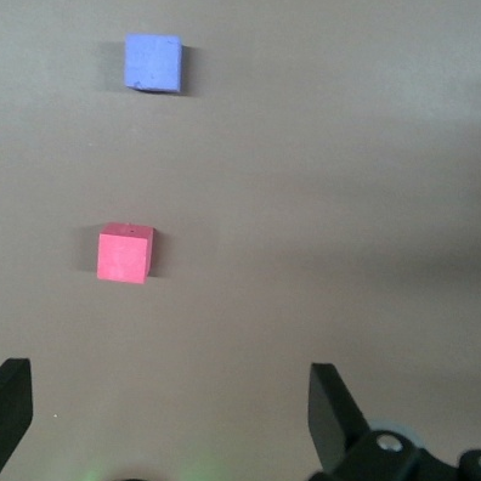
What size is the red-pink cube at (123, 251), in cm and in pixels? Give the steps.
Actual size ≈ 7.4 cm
Opposite edges: (121, 280), (127, 223)
Apparent size = √((127 − 121)² + (280 − 223)²) = 57 px
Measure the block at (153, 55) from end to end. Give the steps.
Actual size ≈ 6.2 cm
Opposite edges: (153, 34), (153, 90)
Apparent size = 90 − 34 = 56 px
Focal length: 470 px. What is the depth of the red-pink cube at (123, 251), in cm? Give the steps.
Distance from the camera = focal length × actual size ÷ apparent size = 470 × 7.4 ÷ 57 = 61.0 cm
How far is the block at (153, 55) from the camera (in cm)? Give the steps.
Distance from the camera = focal length × actual size ÷ apparent size = 470 × 6.2 ÷ 56 = 52.0 cm
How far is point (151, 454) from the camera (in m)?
0.700
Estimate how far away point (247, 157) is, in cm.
61.2
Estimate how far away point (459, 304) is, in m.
0.645
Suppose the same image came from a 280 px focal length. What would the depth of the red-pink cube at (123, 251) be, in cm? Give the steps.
Distance from the camera = focal length × actual size ÷ apparent size = 280 × 7.4 ÷ 57 = 36.4 cm
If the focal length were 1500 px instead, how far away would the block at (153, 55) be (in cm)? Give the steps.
Distance from the camera = focal length × actual size ÷ apparent size = 1500 × 6.2 ÷ 56 = 166.1 cm
